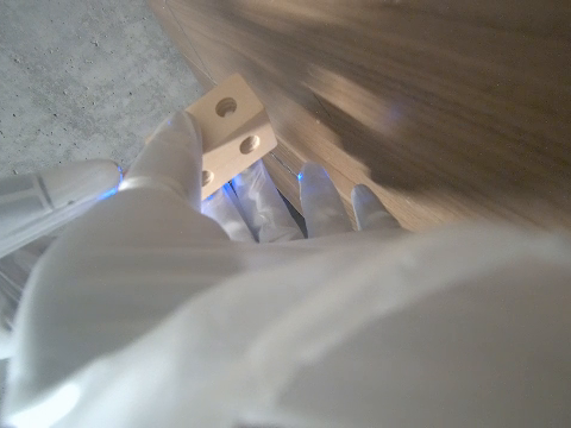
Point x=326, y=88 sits 7 in from the camera.
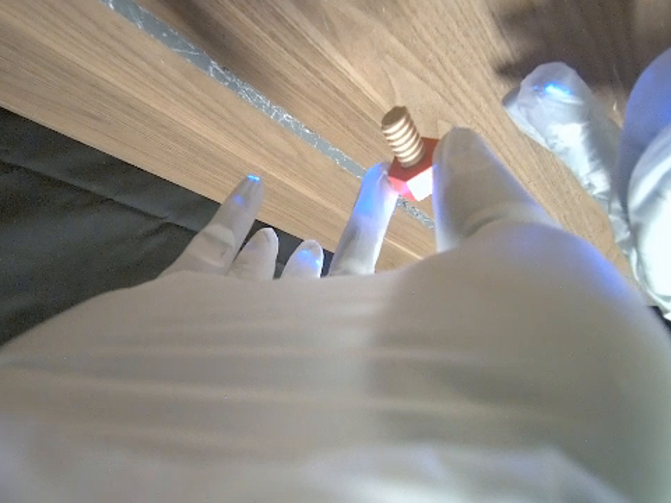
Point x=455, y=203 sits 4 in from the camera.
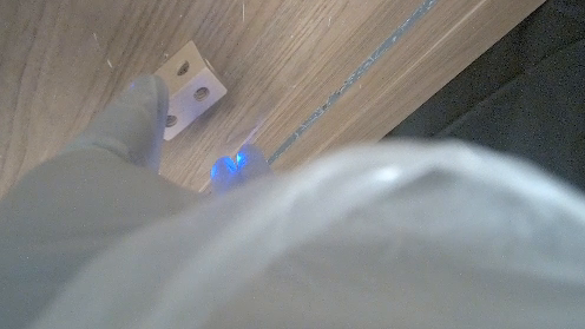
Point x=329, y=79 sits 12 in from the camera.
